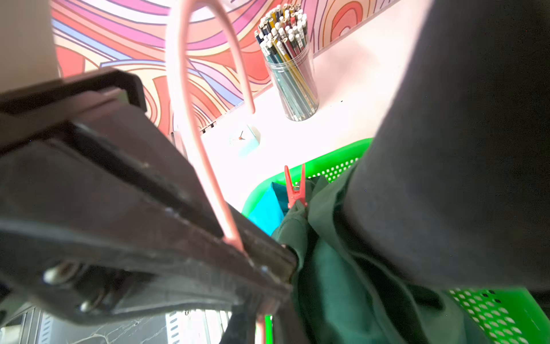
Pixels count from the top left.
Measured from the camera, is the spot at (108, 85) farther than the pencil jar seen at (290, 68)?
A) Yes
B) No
B) No
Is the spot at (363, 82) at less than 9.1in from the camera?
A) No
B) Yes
A) No
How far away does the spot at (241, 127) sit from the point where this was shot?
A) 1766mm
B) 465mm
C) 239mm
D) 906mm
B) 465mm
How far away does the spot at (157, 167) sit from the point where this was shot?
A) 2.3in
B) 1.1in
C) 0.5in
A) 2.3in
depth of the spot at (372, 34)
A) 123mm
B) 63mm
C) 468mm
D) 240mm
C) 468mm
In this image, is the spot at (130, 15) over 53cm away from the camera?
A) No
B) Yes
A) No
